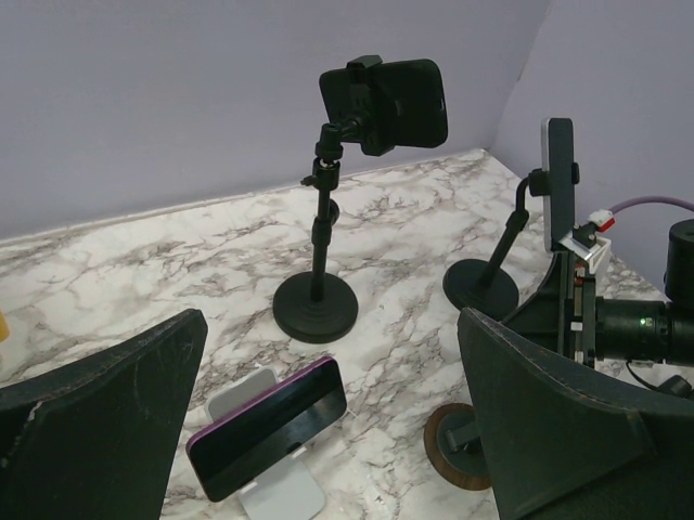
The spot at pixel (635, 414) appears at a camera distance of 6 cm.
The estimated depth of the spot at pixel (235, 288) from the camera is 57 cm.
The spot at pixel (166, 40) has a depth from the camera of 51 cm.
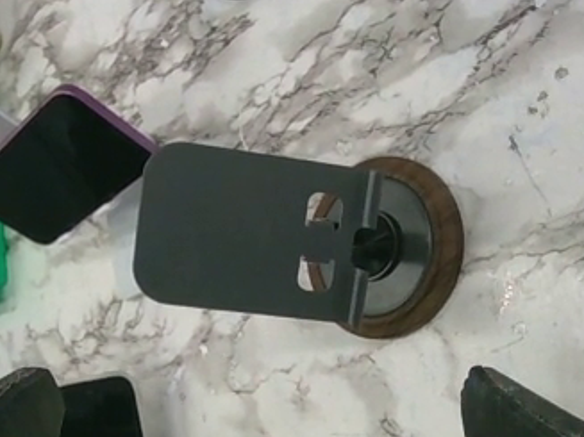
The spot at pixel (479, 97) appears at a camera distance of 34 cm.
The estimated depth of the spot at pixel (211, 330) from the camera is 45 cm.
The spot at pixel (465, 280) has a depth from the camera of 33 cm.
